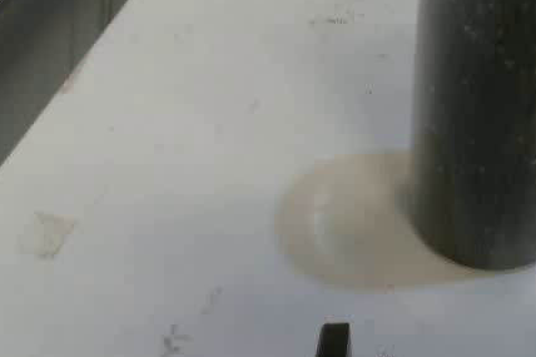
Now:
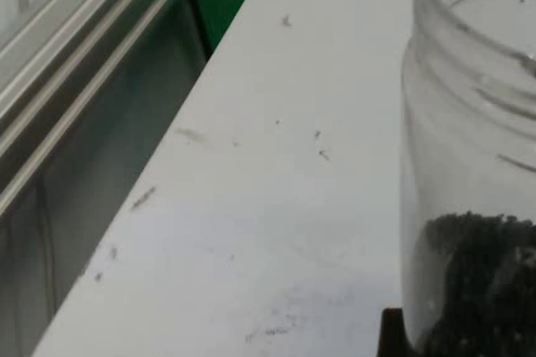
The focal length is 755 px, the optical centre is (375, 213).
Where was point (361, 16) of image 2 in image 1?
out of view
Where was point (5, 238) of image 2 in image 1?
out of view
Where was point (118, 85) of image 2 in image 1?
out of view
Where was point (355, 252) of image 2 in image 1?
out of view
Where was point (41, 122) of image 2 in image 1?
out of view
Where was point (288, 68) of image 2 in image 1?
out of view
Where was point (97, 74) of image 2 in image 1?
out of view
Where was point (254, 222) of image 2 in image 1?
out of view
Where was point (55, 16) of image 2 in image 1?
out of view
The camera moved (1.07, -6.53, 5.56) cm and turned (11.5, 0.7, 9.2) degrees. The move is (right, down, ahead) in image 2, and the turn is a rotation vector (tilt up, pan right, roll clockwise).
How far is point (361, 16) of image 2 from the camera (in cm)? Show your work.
Match in image 1: out of view, so can't triangulate
Depth ≈ 51.7 cm
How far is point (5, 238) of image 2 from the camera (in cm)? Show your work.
Match in image 1: out of view, so can't triangulate
Depth ≈ 60.9 cm
